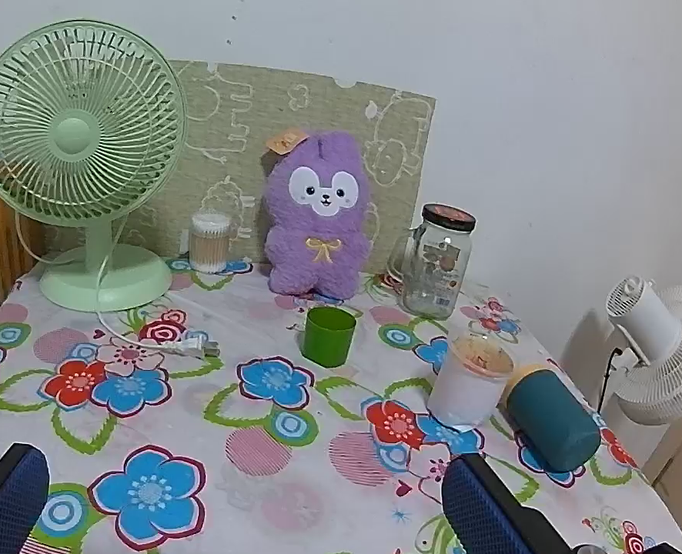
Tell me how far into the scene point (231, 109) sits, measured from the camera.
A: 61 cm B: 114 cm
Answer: A: 61 cm
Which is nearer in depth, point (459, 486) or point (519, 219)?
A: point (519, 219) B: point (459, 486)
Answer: B: point (459, 486)
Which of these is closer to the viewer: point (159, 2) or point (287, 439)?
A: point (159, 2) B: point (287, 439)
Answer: B: point (287, 439)
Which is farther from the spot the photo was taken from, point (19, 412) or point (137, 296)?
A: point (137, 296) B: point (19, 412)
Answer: A: point (137, 296)
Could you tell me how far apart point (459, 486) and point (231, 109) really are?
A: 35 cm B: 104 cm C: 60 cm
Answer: C: 60 cm
